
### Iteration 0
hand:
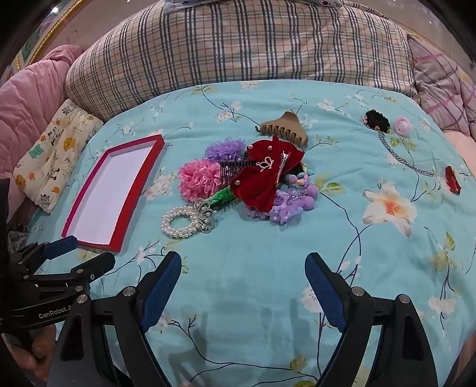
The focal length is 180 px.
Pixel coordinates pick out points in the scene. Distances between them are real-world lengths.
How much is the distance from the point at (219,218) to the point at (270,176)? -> 9.4 centimetres
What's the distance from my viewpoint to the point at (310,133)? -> 32.1 centimetres
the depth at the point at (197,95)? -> 44.6 centimetres

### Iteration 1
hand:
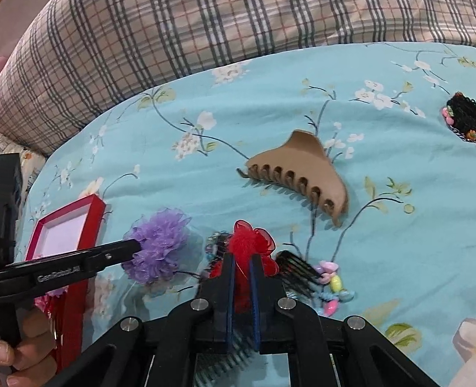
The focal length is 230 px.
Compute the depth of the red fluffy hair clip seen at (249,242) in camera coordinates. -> 12.3 centimetres
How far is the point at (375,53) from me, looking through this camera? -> 25.8 centimetres
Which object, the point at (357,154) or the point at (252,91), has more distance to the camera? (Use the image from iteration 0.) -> the point at (252,91)
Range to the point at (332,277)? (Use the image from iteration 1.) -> 14.0 centimetres

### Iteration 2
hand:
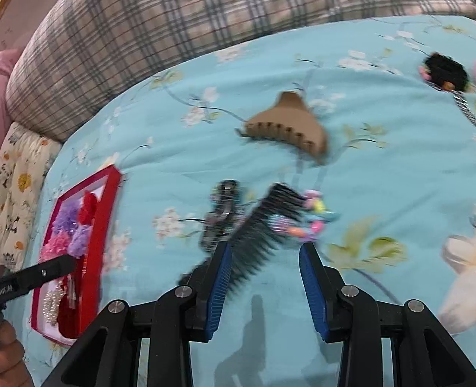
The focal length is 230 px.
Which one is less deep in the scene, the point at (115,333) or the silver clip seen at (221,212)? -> the point at (115,333)
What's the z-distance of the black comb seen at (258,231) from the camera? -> 19.1 centimetres
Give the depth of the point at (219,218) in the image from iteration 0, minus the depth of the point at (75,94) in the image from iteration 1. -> -11.8 centimetres
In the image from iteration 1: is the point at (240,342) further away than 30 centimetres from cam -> no
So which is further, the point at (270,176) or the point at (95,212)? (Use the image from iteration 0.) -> the point at (95,212)
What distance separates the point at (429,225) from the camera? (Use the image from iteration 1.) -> 12.6 centimetres
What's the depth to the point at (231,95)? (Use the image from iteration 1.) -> 30.8 centimetres
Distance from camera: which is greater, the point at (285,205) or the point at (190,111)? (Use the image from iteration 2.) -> the point at (190,111)
